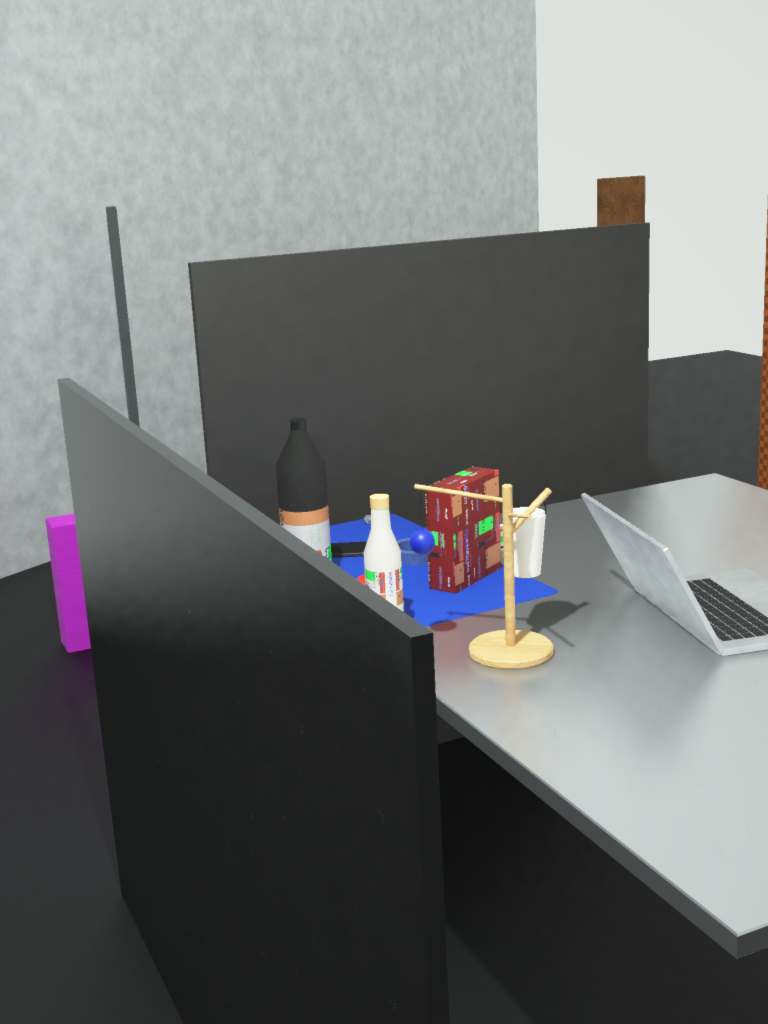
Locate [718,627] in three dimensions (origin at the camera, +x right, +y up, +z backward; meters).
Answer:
(0.526, -0.182, -1.995)

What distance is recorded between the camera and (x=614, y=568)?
2.324m

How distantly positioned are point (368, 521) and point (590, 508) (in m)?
0.649

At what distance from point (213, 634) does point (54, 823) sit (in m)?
1.479

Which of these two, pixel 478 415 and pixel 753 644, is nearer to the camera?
pixel 753 644

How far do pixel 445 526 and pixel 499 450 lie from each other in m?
0.804

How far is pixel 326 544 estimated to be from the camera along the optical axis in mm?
2263

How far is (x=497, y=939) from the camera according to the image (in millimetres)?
2339

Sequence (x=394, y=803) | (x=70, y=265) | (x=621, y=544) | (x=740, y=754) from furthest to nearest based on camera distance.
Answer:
(x=70, y=265) → (x=621, y=544) → (x=740, y=754) → (x=394, y=803)

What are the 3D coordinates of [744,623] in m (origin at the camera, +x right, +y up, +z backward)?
(0.570, -0.176, -2.005)

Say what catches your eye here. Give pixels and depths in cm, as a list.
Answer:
- ball (422,542): 193.8 cm
- cup (529,544): 196.5 cm

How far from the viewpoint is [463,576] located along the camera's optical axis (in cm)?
224.9

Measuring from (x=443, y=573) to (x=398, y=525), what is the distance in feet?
1.388

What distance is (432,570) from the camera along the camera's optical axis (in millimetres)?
2252

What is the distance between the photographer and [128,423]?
72.75 inches

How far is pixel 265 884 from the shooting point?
5.002ft

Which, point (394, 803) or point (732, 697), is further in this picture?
point (732, 697)

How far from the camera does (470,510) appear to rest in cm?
224.0
